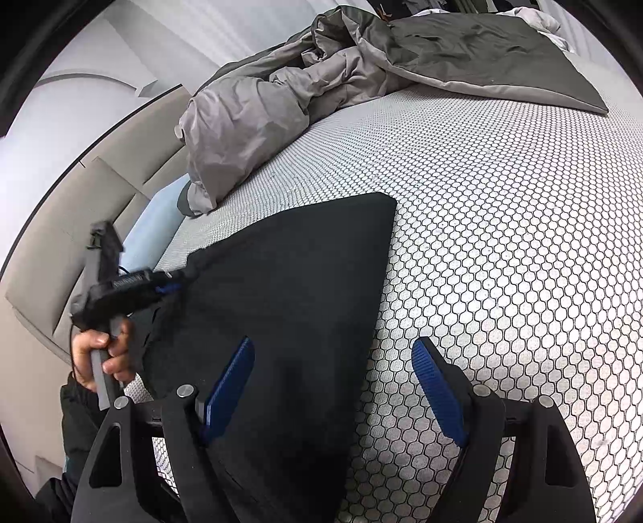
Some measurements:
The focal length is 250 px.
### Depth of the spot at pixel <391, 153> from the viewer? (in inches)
13.4 in

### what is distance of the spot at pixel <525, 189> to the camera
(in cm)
17.2 cm

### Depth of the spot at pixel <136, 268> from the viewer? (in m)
0.653 m

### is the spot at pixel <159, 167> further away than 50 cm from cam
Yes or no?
yes

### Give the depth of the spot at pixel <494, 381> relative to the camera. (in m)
0.111 m

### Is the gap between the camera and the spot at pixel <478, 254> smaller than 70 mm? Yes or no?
no

